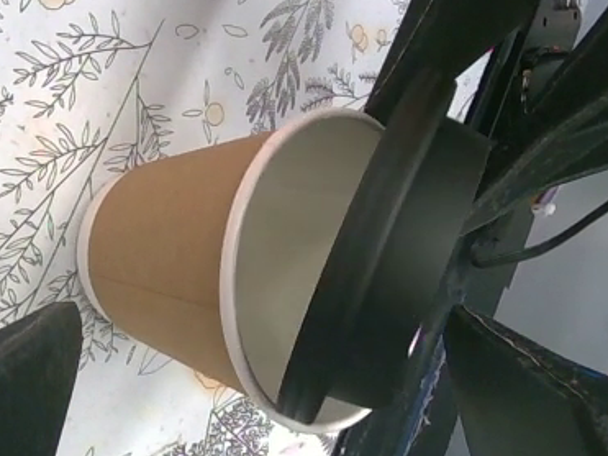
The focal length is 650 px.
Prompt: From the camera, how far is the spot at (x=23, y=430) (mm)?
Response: That's 114 mm.

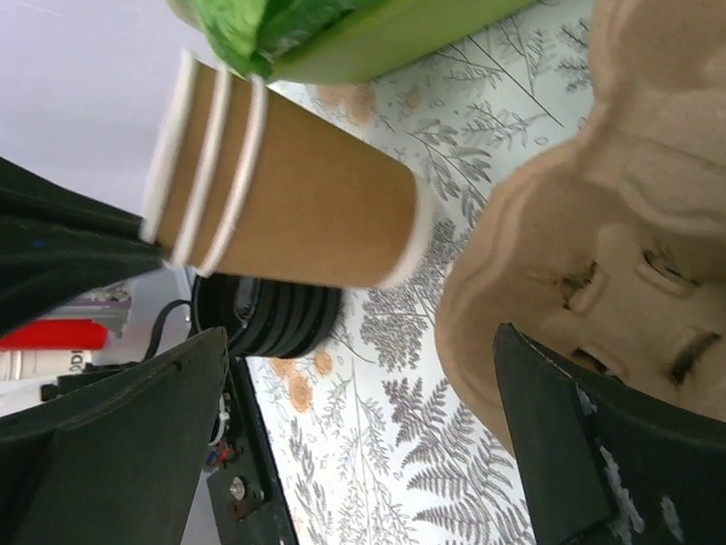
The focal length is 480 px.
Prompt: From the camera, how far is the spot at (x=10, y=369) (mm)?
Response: That's 783 mm.

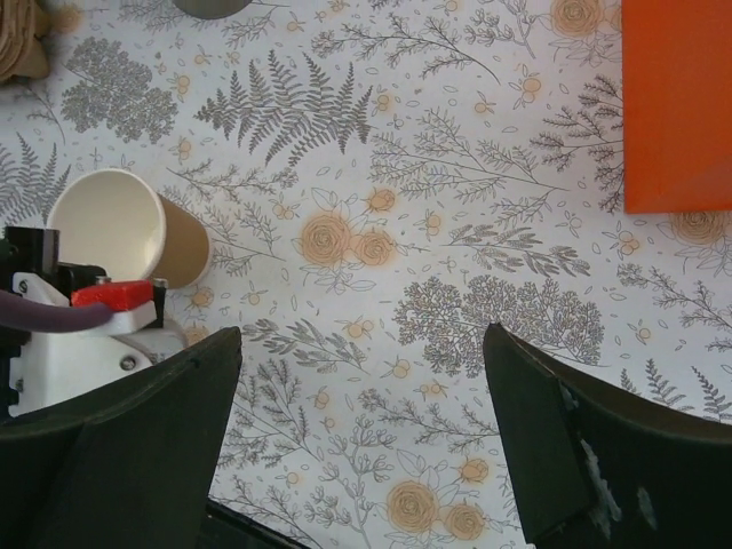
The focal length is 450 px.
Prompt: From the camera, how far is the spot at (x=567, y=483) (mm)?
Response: That's 89 mm.

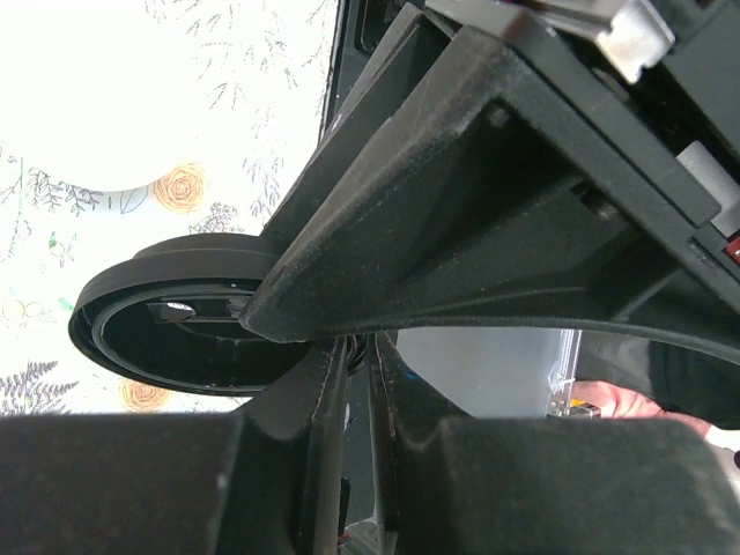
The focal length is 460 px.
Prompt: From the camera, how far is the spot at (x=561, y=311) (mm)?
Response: That's 100 mm.

